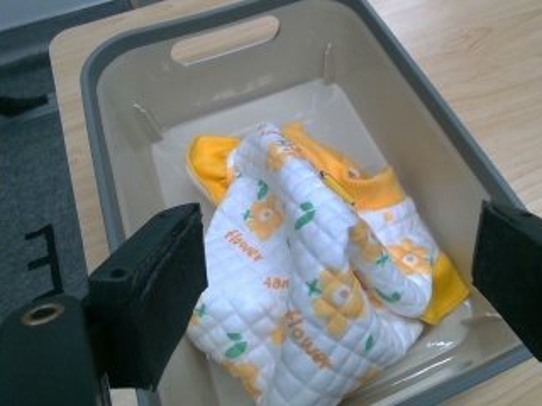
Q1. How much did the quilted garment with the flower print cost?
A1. The photo doesn't show what the garment cost, so I can't tell.

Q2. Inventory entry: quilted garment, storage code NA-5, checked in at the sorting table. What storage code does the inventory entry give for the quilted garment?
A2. NA-5

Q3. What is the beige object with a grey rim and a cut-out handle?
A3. A plastic bin

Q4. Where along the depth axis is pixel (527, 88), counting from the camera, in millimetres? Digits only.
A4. 311

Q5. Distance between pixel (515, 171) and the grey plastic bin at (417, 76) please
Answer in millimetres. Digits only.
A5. 134

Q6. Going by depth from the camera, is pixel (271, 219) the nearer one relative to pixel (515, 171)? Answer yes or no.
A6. yes

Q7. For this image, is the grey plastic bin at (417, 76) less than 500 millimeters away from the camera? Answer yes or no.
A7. yes

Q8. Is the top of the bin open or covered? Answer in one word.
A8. Open

